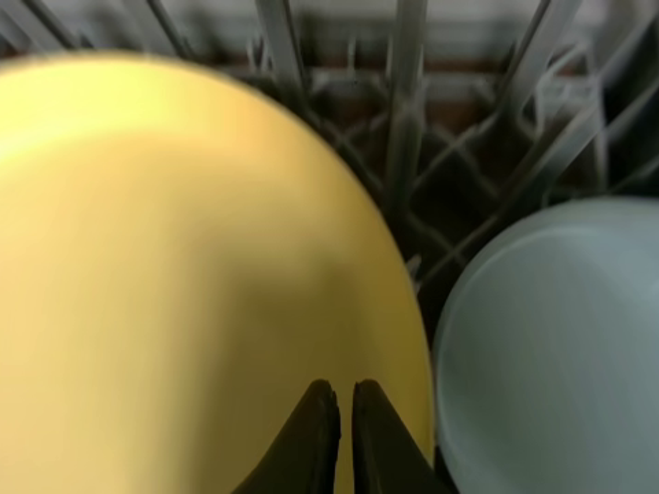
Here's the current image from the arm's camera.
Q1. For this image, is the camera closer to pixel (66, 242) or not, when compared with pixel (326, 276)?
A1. No.

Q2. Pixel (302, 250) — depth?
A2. Approximately 12.0 cm.

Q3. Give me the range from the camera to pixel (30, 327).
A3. Approximately 13.1 cm.

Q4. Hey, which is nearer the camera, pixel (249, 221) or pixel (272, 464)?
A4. Pixel (272, 464).

